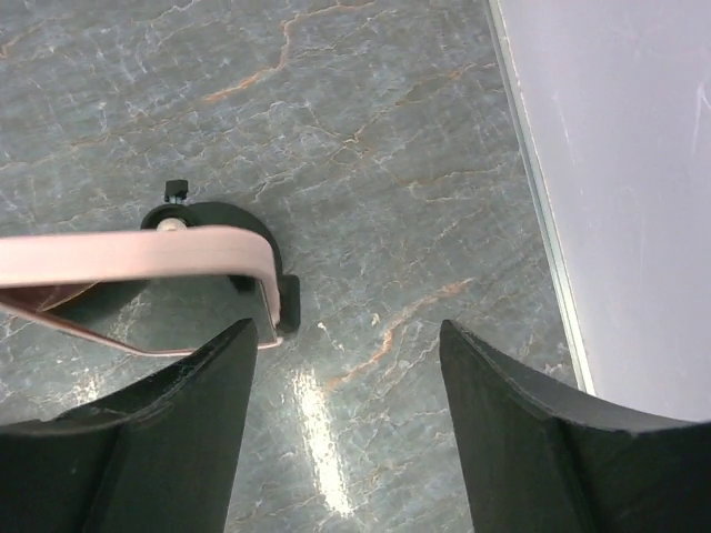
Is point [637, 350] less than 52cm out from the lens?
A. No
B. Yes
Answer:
B. Yes
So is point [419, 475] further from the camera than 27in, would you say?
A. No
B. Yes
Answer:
A. No
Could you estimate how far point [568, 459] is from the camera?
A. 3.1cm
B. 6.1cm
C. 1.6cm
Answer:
B. 6.1cm
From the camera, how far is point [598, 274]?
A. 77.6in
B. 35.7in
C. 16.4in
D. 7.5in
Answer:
C. 16.4in
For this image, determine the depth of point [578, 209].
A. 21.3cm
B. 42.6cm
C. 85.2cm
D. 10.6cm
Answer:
B. 42.6cm
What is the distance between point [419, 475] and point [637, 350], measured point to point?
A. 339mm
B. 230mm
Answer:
B. 230mm
